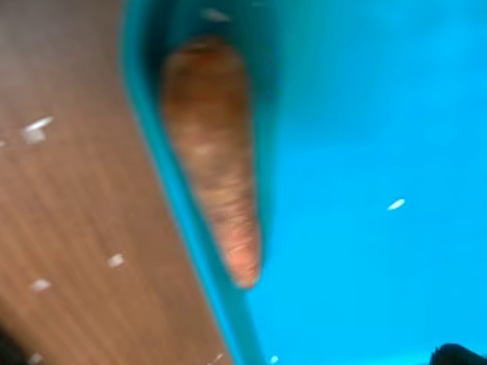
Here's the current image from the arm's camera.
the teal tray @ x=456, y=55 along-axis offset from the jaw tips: 81 millimetres
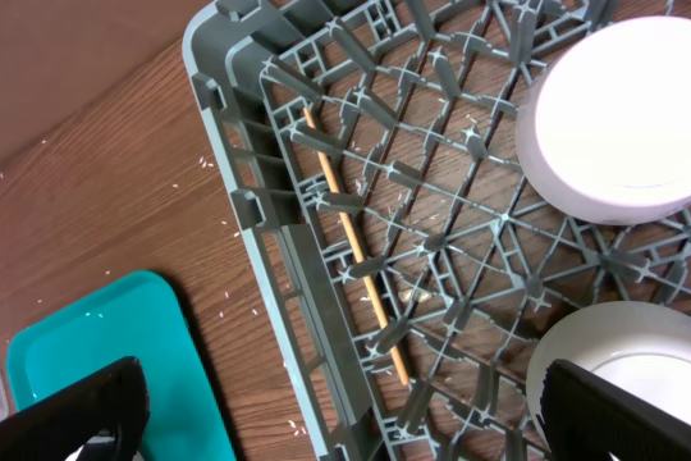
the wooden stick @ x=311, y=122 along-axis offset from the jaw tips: 284 millimetres
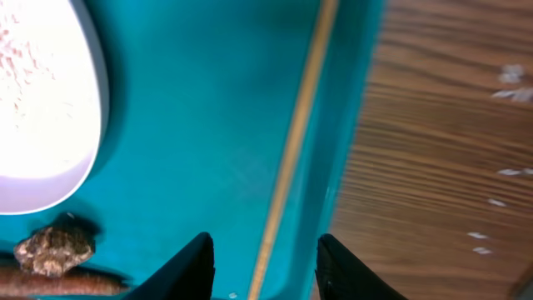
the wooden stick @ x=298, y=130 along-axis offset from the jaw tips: 63 millimetres
